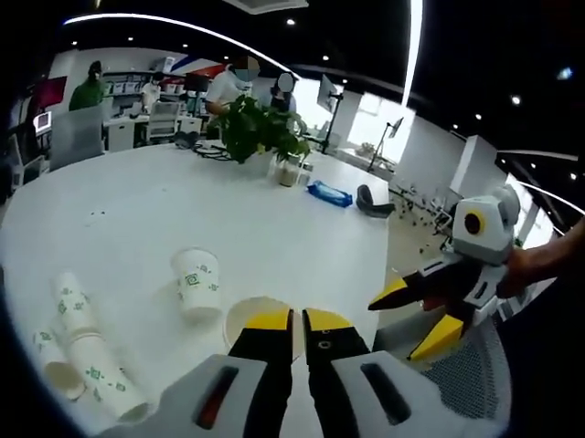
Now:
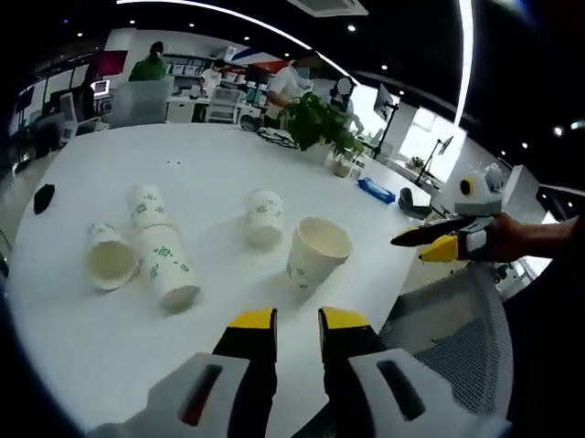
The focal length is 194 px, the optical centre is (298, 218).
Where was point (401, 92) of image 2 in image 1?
[345, 81]
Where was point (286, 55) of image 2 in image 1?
[225, 58]
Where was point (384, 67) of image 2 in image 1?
[325, 57]
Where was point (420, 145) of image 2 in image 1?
[369, 130]
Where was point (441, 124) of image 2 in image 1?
[387, 107]
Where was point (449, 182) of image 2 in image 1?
[403, 163]
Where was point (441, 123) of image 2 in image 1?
[388, 105]
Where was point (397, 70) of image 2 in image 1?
[339, 59]
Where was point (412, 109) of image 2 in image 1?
[357, 96]
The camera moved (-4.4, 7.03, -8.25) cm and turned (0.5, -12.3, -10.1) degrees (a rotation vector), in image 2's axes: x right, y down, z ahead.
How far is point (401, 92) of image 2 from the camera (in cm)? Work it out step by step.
In image 1: (345, 81)
Lens distortion: too large to triangulate
Estimated depth ≈ 389.2 cm
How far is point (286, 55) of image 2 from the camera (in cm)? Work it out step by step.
In image 1: (225, 58)
Lens distortion: too large to triangulate
Estimated depth ≈ 402.7 cm
